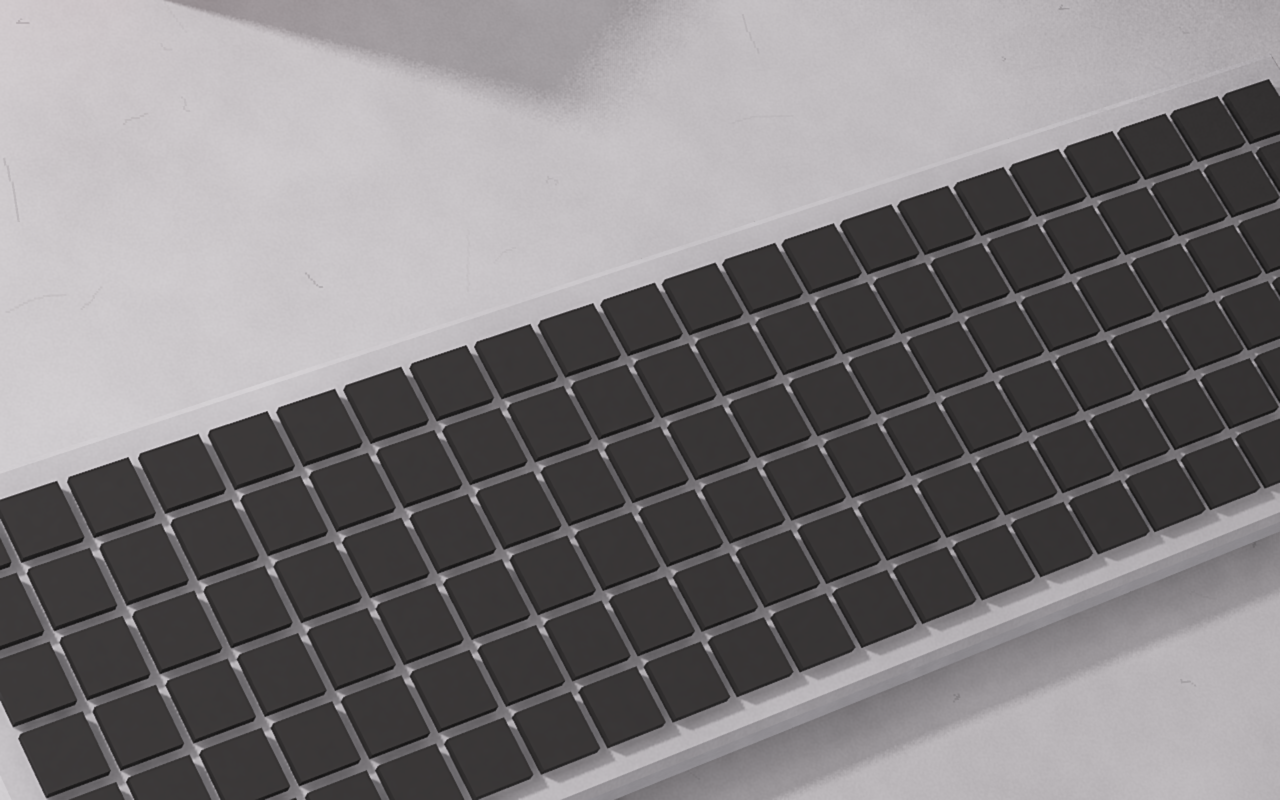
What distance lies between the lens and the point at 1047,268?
3.371 feet

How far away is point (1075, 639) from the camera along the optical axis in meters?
0.99

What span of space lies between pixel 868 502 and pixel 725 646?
0.199 ft

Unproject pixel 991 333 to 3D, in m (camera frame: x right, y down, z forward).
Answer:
(0.094, -0.018, 1.012)

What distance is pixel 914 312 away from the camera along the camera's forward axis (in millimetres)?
1008

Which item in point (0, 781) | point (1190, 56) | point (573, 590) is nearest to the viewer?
point (0, 781)

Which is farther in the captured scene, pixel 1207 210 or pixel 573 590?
pixel 1207 210

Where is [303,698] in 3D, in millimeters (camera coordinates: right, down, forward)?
(-80, 71, 902)

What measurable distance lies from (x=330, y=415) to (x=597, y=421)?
0.07m

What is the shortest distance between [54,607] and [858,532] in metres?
0.21

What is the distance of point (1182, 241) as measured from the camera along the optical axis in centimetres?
105.0

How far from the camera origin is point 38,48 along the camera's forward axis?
3.233 ft

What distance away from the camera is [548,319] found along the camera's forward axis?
973mm

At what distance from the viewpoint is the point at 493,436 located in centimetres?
95.2

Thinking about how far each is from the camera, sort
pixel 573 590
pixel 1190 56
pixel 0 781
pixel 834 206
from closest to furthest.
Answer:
1. pixel 0 781
2. pixel 573 590
3. pixel 834 206
4. pixel 1190 56

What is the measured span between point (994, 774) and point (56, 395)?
0.840ft

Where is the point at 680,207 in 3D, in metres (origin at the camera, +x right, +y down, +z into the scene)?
(0.011, -0.052, 1.022)

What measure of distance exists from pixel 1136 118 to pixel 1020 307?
0.257 ft

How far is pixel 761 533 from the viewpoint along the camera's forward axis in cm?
96.5

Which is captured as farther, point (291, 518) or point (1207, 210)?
point (1207, 210)

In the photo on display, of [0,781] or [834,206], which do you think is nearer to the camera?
[0,781]

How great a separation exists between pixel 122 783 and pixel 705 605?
0.16 meters

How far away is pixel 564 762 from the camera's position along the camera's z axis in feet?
3.00
